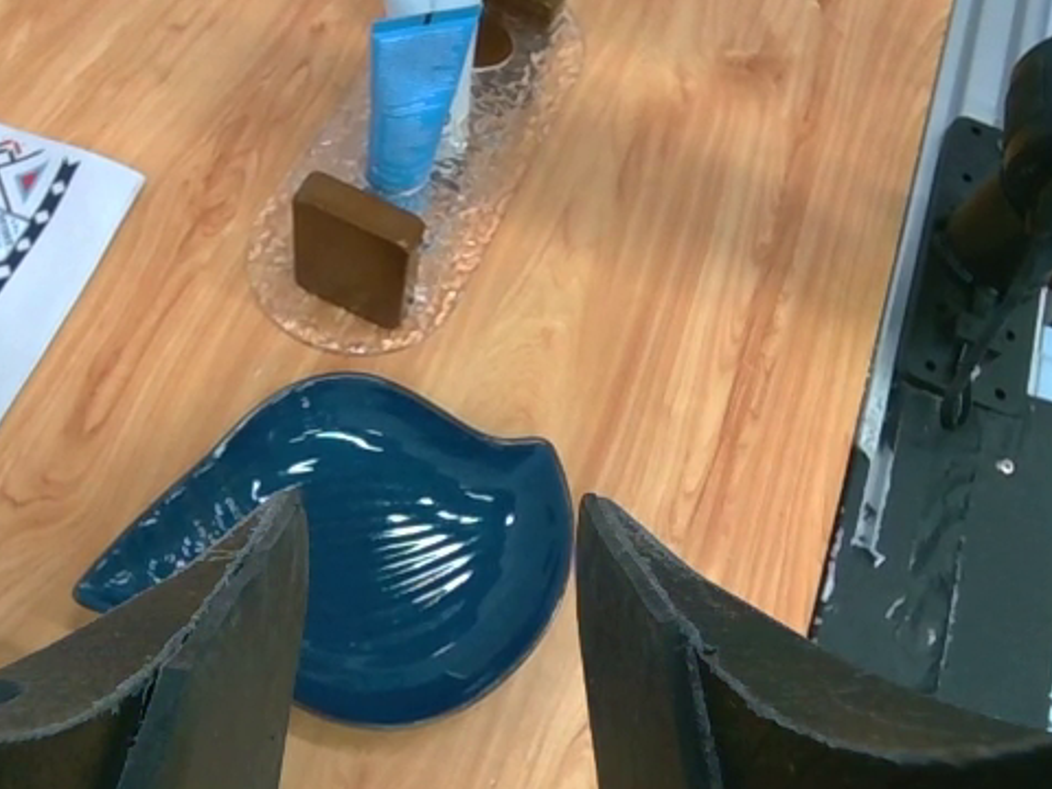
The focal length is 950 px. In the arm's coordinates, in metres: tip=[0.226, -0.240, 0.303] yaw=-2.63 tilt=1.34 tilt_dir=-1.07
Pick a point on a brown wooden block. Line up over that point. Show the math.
Brown wooden block: pixel (358, 231)
Going straight down, the gripper lands at: (397, 727)
Offset right in the picture: about -0.025 m
Offset up in the picture: about 0.205 m
Picture right, in the arm's axes = (cos(yaw), sin(yaw)) = (cos(-2.63), sin(-2.63)) = (-0.872, -0.490)
Picture up, in the arm's axes = (-sin(yaw), cos(yaw)) = (0.490, -0.872)
Move = offset right * picture right + offset up * picture up = -0.025 * (-0.872, -0.490) + 0.205 * (0.490, -0.872) = (0.122, -0.167) m
Target = tip + move = (0.226, -0.240) + (0.122, -0.167) = (0.348, -0.407) m
Length of the move = sqrt(0.122^2 + (-0.167)^2) = 0.207 m
Lined up before moving (within 0.02 m)? 0.207 >= 0.02, so no
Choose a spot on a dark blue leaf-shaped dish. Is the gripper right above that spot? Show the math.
Dark blue leaf-shaped dish: pixel (435, 502)
Going straight down, the gripper lands at: (397, 727)
Offset right in the picture: about 0.014 m
Offset up in the picture: about 0.099 m
Picture right, in the arm's axes = (cos(yaw), sin(yaw)) = (cos(-2.63), sin(-2.63)) = (-0.872, -0.490)
Picture up, in the arm's axes = (-sin(yaw), cos(yaw)) = (0.490, -0.872)
Move = offset right * picture right + offset up * picture up = 0.014 * (-0.872, -0.490) + 0.099 * (0.490, -0.872) = (0.036, -0.093) m
Target = tip + move = (0.226, -0.240) + (0.036, -0.093) = (0.262, -0.333) m
Length of the move = sqrt(0.036^2 + (-0.093)^2) = 0.100 m
Lined up (within 0.02 m)? 0.100 >= 0.02, so no
